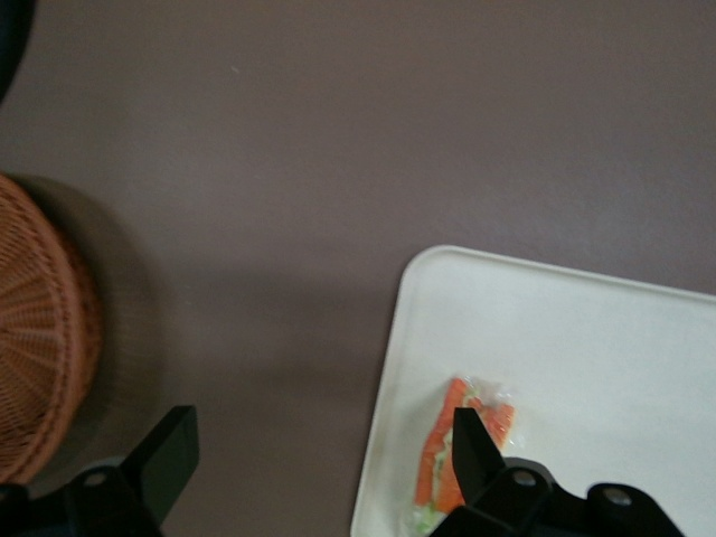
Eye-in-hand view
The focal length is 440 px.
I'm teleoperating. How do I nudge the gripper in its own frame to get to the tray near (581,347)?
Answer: right by 17.4 cm, down by 2.6 cm and forward by 14.9 cm
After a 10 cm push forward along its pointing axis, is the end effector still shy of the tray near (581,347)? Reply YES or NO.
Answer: YES
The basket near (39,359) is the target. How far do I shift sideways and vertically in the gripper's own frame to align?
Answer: left by 26.3 cm and down by 5.5 cm
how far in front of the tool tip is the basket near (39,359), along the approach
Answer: 20.2 cm
